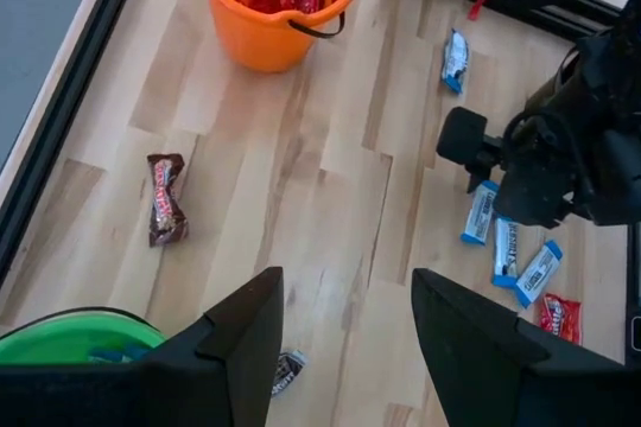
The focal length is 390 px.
lateral delta fingertips to the orange bucket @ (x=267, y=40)
Round it.
Left 6 centimeters

Question for the scene: gripper goes 55 centimeters ahead in its facing direction — is the orange bucket still beyond it?
Nope

Is the orange bucket higher or lower than the gripper's aim point in the wrist camera, and by what distance? Round it.
Up 9 centimeters

